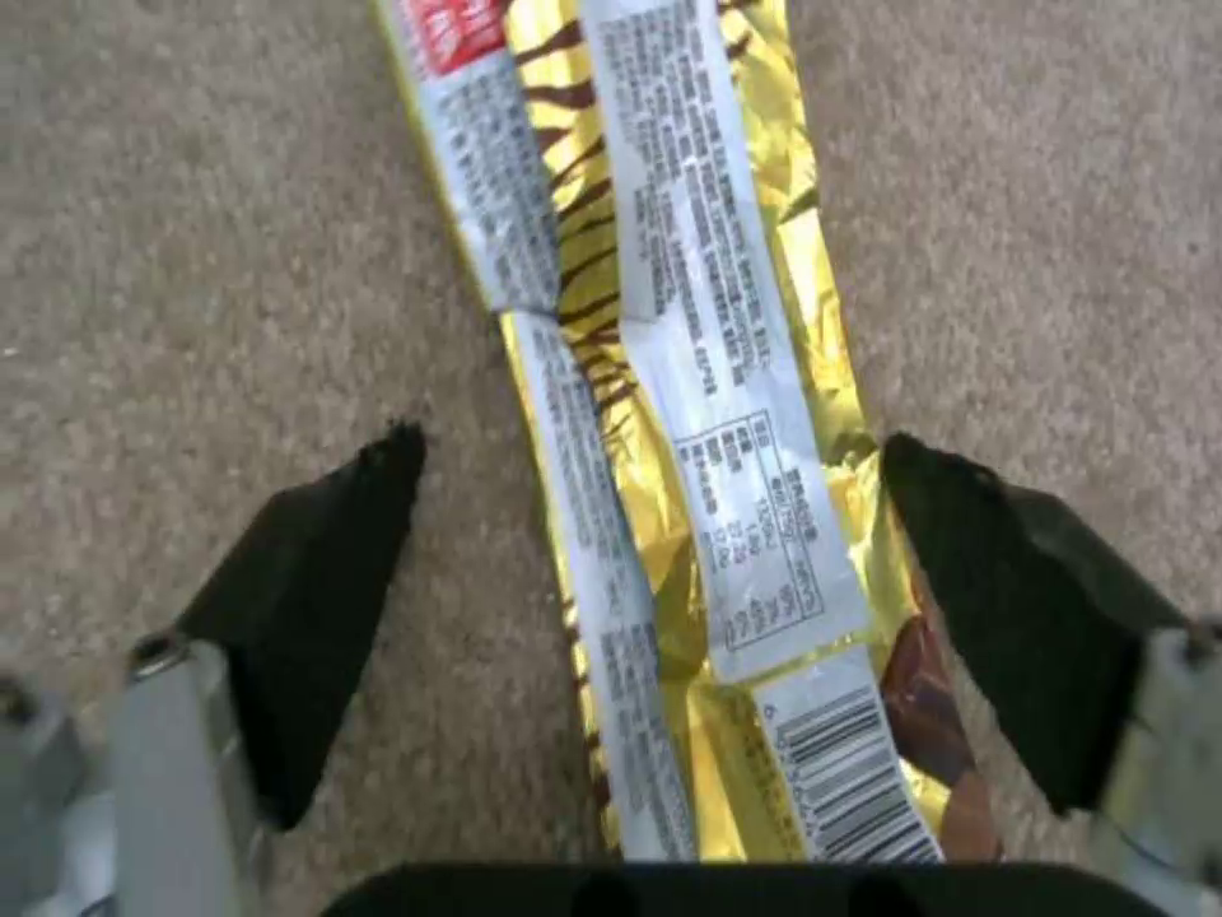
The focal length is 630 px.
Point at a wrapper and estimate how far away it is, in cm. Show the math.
Position in the image: (630, 182)
Edges: (540, 466), (854, 385)
Size in the image = √((854 − 540)² + (466 − 385)²) = 324 px
Actual size ≈ 6.9 cm
Distance from the camera = focal length × actual size / size in the image = 630 × 6.9 / 324 = 13.4 cm
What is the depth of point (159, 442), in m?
0.12
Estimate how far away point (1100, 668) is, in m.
0.08
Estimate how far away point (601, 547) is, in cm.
12.3
